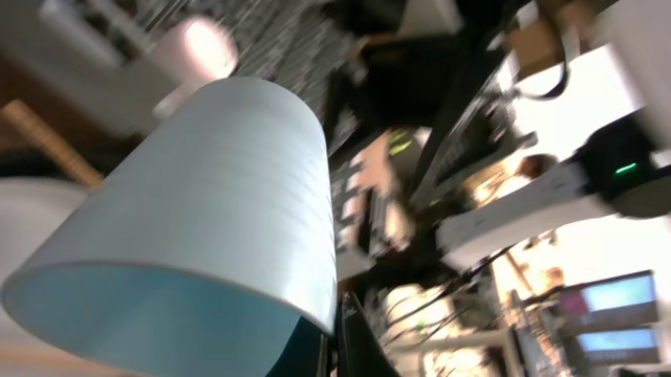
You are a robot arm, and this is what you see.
Seen from the camera, point <257, 88> lies at a depth of 132 mm.
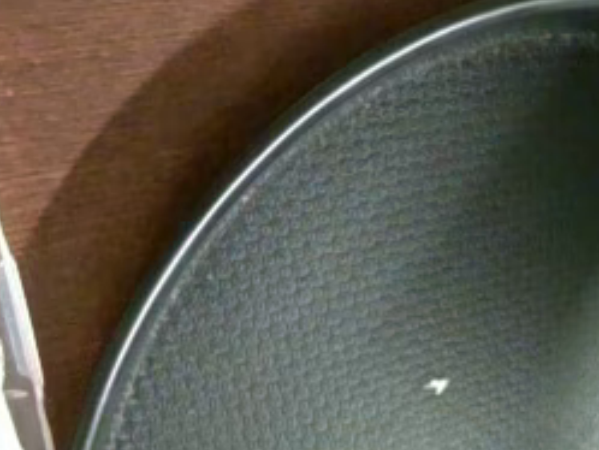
Seen from the camera, point <321, 333> lies at a depth of 248 mm.
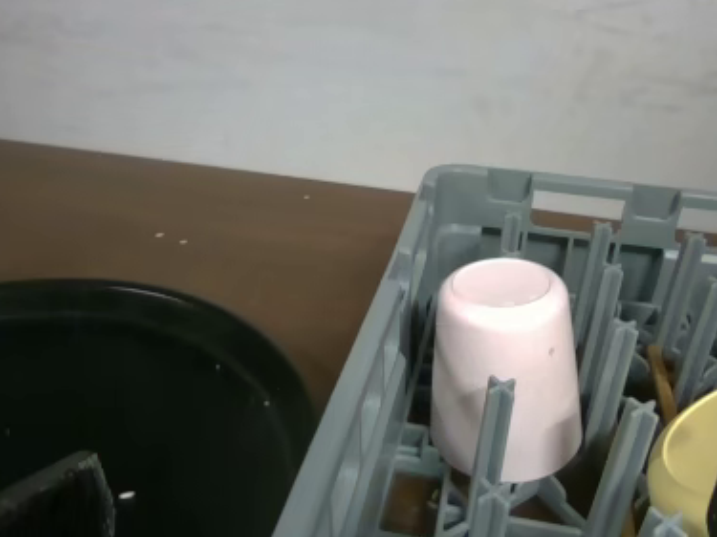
Seen from the camera, point <475, 60> lies at a depth of 564 mm.
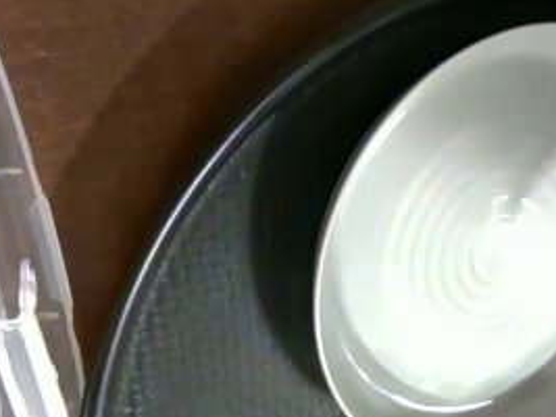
Seen from the camera, point <217, 151> lies at a depth of 205 mm.
